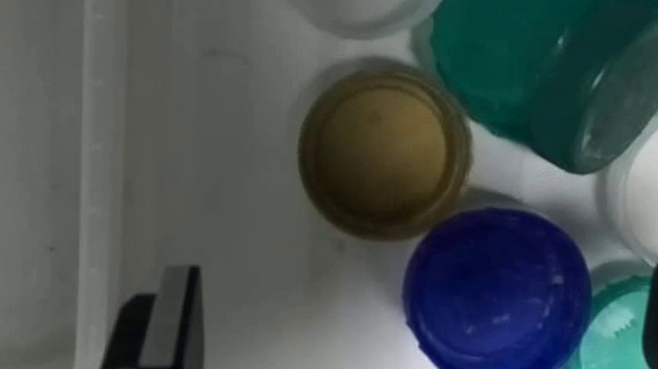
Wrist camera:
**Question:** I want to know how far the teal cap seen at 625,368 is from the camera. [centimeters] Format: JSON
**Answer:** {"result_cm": 21.0}

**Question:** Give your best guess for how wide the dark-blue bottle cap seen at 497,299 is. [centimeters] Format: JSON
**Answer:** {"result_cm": 4.3}

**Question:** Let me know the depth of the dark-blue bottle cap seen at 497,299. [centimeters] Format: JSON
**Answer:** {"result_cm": 20.2}

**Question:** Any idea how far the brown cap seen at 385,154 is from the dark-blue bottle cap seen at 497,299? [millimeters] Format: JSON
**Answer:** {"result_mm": 43}

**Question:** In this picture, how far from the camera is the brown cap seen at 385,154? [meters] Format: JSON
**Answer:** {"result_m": 0.207}

